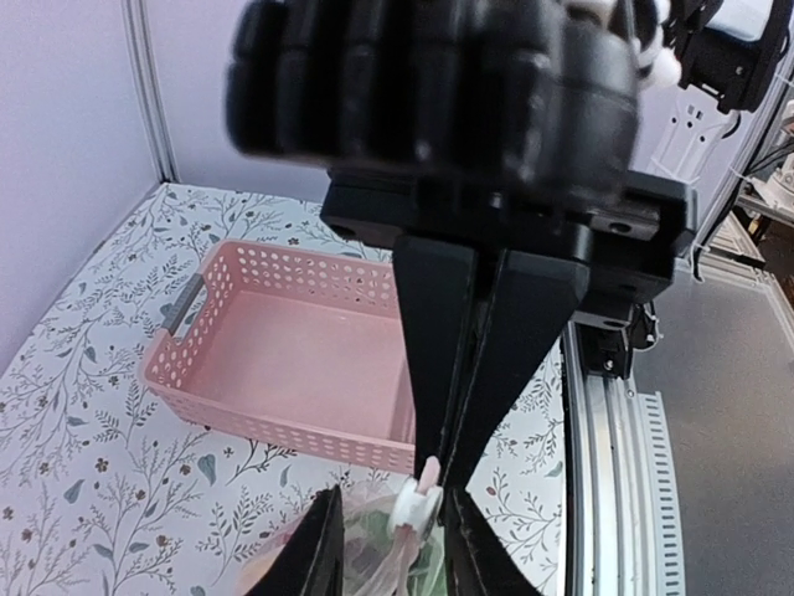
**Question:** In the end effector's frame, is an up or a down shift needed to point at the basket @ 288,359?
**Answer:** down

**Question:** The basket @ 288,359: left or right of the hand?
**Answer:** left

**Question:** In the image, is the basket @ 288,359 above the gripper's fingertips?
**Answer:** yes

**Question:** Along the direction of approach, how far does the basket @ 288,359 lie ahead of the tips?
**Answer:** 13 in

